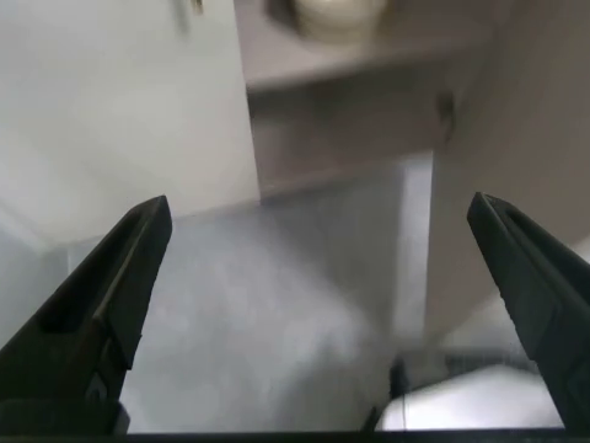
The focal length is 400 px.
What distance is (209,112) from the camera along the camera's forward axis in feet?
1.860

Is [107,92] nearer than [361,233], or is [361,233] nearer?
[107,92]

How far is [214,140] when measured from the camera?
62.2 centimetres

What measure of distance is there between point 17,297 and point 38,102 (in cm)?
36.4

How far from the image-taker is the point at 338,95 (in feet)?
3.050

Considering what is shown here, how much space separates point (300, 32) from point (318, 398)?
640 mm

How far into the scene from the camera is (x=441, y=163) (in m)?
0.791

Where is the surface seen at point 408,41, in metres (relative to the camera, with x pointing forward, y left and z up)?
(0.602, -0.170, 0.269)

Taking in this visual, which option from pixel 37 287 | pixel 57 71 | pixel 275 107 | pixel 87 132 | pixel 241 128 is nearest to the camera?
pixel 57 71

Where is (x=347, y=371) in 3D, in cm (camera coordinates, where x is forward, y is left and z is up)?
(78.1, -10.2, -29.2)

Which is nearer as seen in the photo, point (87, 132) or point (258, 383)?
point (87, 132)

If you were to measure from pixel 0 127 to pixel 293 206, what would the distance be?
58.5 cm

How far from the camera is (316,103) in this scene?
92.0 cm

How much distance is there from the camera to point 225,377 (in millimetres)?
775

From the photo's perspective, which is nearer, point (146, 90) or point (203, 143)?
point (146, 90)

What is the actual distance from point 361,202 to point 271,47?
0.459 m

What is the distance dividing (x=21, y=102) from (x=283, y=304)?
57.2cm

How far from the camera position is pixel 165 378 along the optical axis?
773 mm

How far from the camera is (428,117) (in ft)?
2.853

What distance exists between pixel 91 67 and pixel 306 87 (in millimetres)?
568

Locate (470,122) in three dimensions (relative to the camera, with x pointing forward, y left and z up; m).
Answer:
(0.684, -0.297, 0.168)

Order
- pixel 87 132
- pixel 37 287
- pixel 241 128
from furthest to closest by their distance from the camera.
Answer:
1. pixel 37 287
2. pixel 241 128
3. pixel 87 132

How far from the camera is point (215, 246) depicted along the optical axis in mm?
894
